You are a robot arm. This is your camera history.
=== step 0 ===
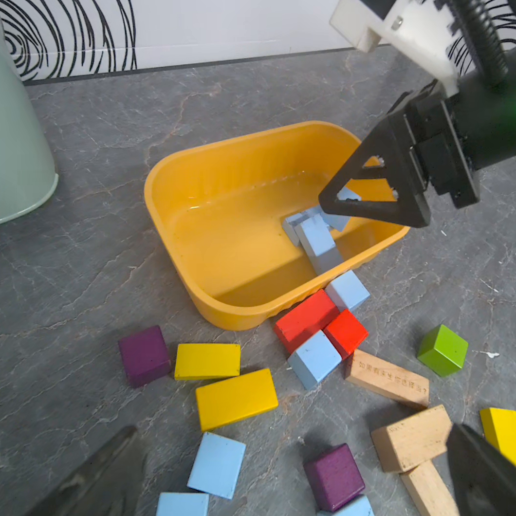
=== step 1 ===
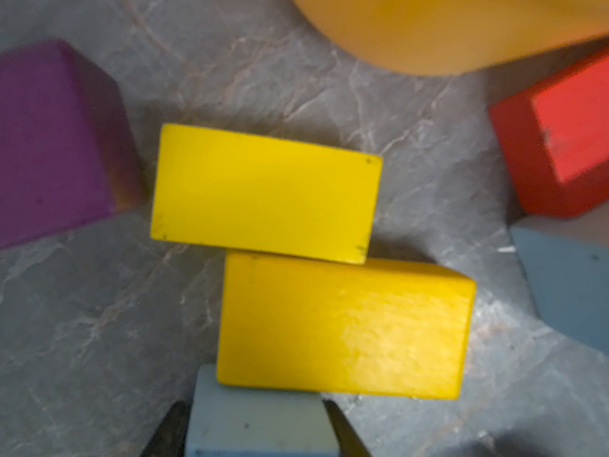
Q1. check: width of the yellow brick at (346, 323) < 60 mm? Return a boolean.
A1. True

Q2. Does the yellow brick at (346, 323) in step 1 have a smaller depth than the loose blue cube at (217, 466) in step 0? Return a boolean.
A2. True

